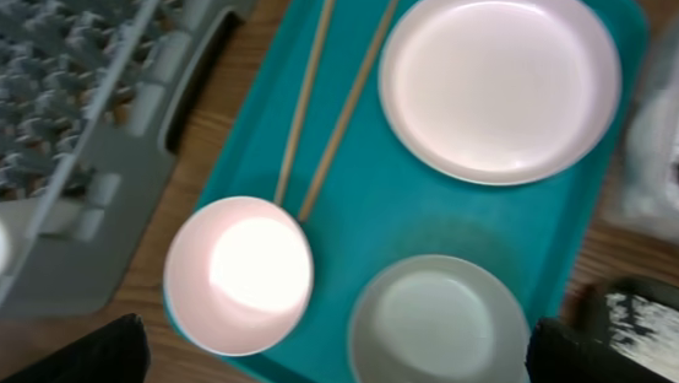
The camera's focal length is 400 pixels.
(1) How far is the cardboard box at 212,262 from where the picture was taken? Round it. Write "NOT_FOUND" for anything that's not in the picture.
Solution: NOT_FOUND
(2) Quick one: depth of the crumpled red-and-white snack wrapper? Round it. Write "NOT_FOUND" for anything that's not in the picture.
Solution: NOT_FOUND
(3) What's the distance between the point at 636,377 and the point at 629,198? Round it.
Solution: Around 11 inches.
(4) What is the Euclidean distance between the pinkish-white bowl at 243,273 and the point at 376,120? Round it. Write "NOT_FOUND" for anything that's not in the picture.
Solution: That's roughly 7 inches.
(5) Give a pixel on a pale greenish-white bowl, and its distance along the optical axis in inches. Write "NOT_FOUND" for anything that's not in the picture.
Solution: 438,333, 12 inches
